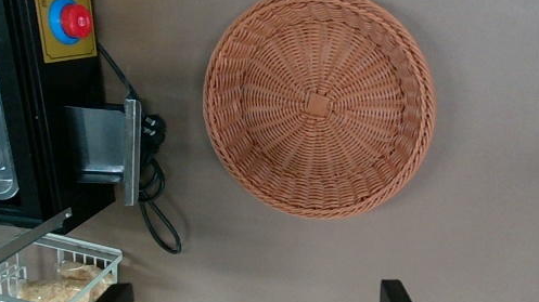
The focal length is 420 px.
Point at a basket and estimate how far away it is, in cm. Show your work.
Pixel: (319, 104)
Endpoints: (236, 20), (403, 186)
Apparent size = √((403 − 236)² + (186 − 20)²) = 235 px
True size ≈ 29.0 cm
Depth = focal length × true size ÷ apparent size = 420 × 29.0 ÷ 235 = 51.8 cm
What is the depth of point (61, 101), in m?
0.538
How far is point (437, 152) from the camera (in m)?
0.568
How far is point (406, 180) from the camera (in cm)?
52.8
